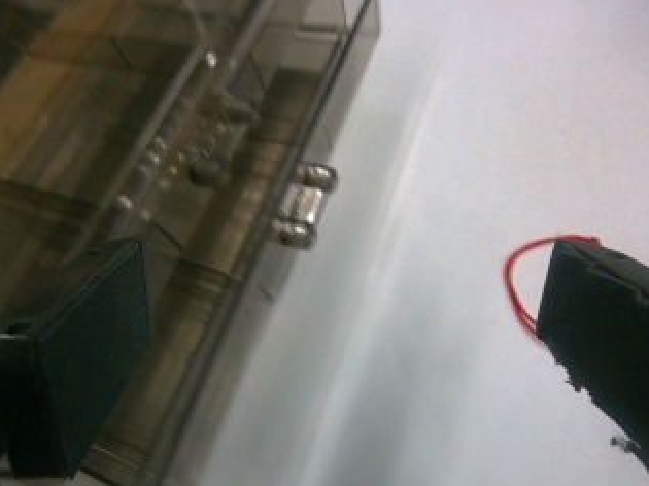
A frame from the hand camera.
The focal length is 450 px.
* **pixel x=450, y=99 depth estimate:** 250 mm
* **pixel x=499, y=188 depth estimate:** 222 mm
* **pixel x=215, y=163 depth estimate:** 142 mm
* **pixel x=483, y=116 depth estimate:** 242 mm
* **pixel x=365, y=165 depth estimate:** 239 mm
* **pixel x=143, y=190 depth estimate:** 124 mm
